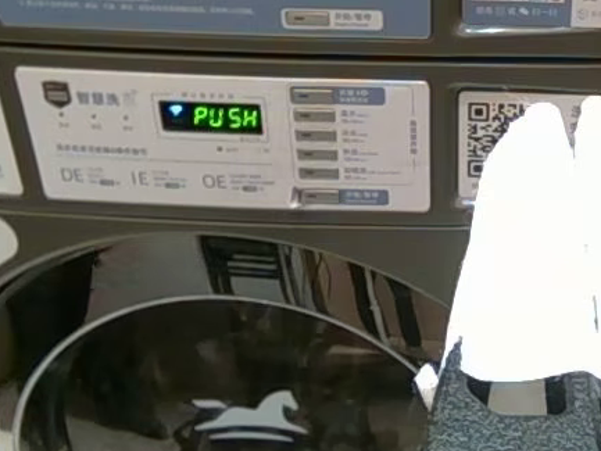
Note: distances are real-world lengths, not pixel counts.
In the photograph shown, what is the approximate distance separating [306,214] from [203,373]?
20.7 cm

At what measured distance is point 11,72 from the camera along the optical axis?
66.2cm

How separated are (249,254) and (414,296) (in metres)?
0.129

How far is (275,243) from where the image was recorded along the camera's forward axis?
27.79 inches

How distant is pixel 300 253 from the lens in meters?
0.712

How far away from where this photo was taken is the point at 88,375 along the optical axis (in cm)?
84.0

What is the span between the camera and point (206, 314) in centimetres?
77.7

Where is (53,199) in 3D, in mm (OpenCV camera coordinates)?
(-173, -21, 718)

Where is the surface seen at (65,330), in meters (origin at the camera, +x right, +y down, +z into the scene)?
(-0.183, 0.084, 0.809)

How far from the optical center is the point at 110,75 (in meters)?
0.646

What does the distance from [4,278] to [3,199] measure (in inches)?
3.06

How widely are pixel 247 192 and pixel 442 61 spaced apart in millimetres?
174

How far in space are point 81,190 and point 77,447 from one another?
0.295 m

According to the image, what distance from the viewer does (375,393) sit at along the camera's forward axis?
79.1 cm

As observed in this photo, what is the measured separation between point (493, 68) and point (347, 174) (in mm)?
130

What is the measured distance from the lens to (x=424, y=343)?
74.4cm

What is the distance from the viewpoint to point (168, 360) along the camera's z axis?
816 mm

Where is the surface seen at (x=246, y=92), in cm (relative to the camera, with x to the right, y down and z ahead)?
(-3.4, -8.9, 63.3)
